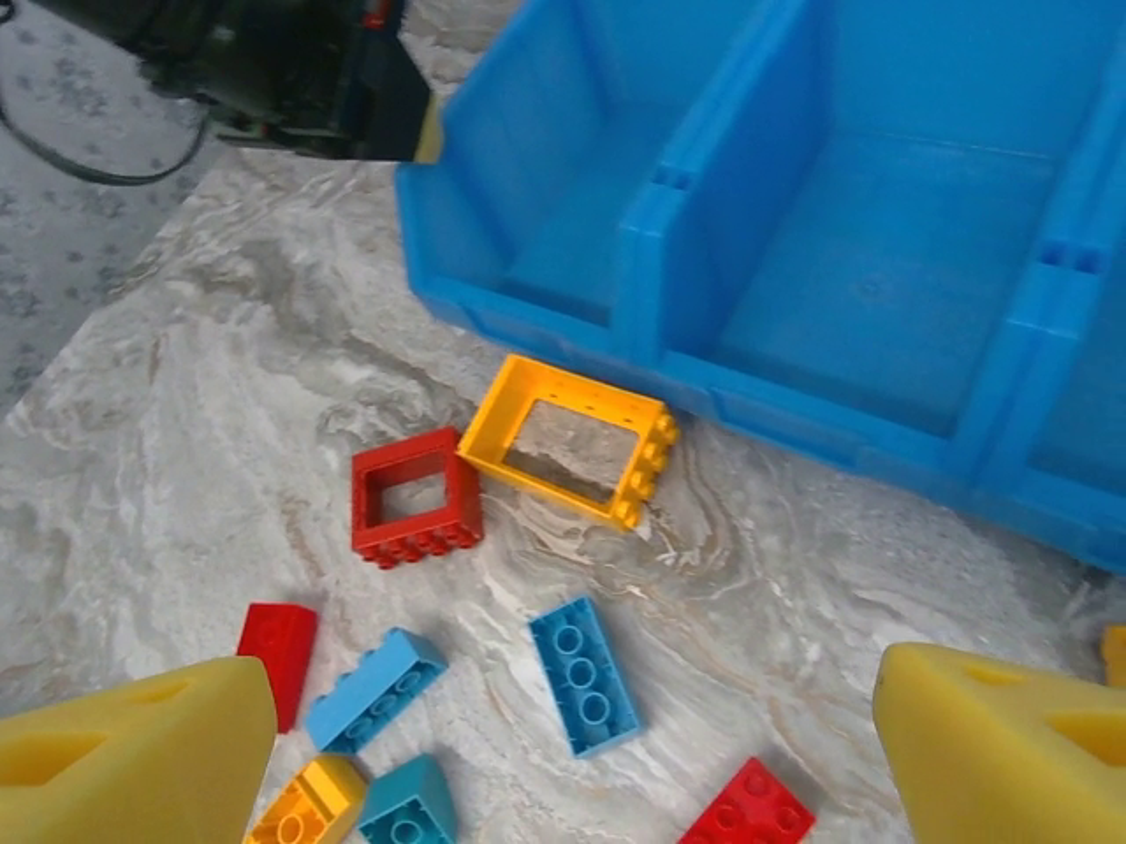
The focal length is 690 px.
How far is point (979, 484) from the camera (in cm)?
26.2
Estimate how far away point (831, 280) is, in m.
0.38
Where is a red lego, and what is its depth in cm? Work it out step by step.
Location: (454, 526)
Edge pixels: (353, 515), (477, 482)
Size in the image = √((477 − 353)² + (515 − 482)²) = 128 px
Actual size ≈ 6.9 cm
Depth = focal length × actual size / size in the image = 690 × 6.9 / 128 = 37.2 cm
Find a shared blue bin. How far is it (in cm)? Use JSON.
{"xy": [822, 224], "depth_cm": 39.5}
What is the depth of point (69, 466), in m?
0.51
